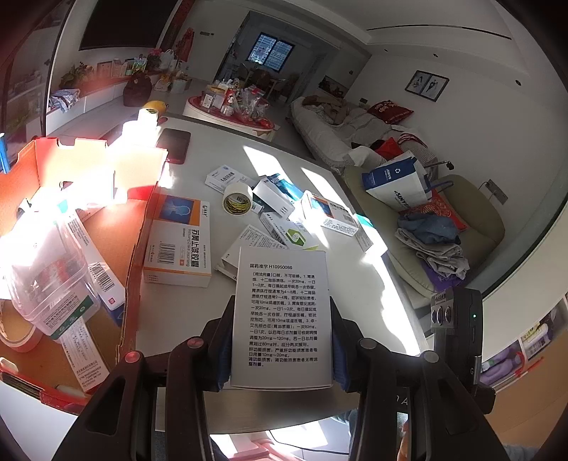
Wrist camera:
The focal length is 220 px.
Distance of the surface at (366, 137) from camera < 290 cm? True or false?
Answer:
true
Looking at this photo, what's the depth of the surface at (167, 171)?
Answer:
Its depth is about 35.4 cm.
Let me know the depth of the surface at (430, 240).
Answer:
Roughly 75.9 cm.
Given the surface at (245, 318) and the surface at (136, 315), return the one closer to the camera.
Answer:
The surface at (245, 318), it seems.
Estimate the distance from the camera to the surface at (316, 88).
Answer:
The surface at (316, 88) sits about 420.9 cm away.
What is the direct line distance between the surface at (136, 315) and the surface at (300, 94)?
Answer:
Looks like 600.7 cm.
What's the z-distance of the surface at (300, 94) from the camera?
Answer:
Around 464.3 cm.
